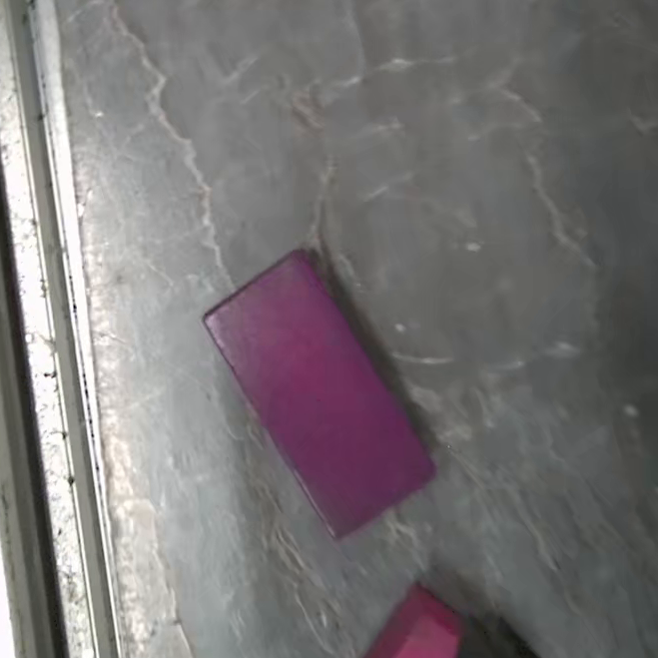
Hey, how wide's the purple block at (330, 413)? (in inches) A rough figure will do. 1 inch.
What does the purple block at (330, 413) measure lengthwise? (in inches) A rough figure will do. 2 inches.
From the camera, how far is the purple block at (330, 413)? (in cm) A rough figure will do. 16 centimeters.
